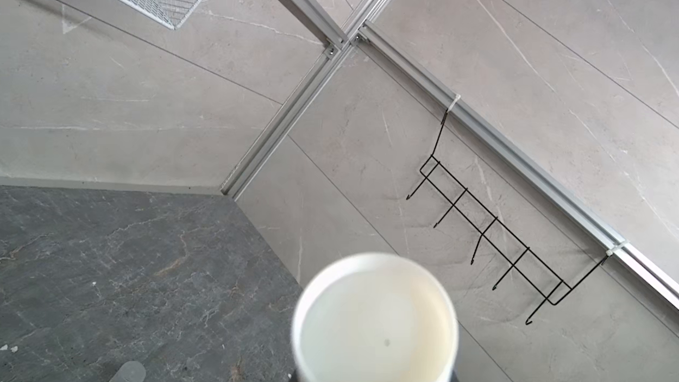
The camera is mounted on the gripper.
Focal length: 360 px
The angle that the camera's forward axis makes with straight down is 75 deg.
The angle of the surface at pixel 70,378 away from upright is 90 deg.
